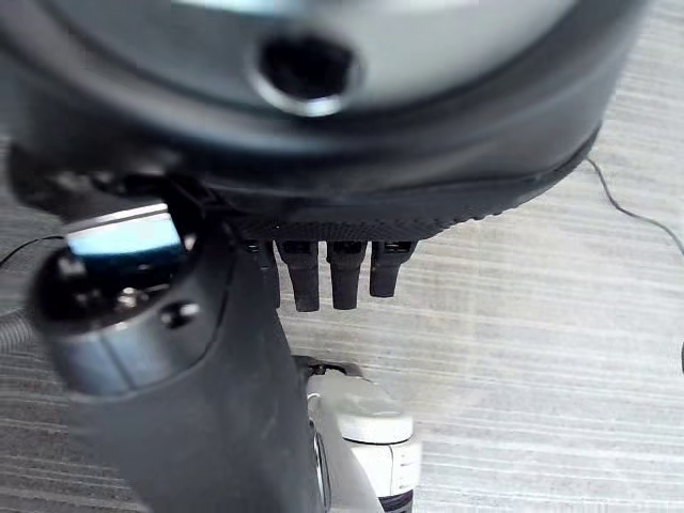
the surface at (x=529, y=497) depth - 643 mm
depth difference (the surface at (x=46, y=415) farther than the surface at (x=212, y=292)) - 554 mm
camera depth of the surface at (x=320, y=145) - 54 mm
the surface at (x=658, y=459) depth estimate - 674 mm
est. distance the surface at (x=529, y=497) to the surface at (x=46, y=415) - 960 mm
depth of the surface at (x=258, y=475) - 71 mm
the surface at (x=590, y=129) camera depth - 66 mm
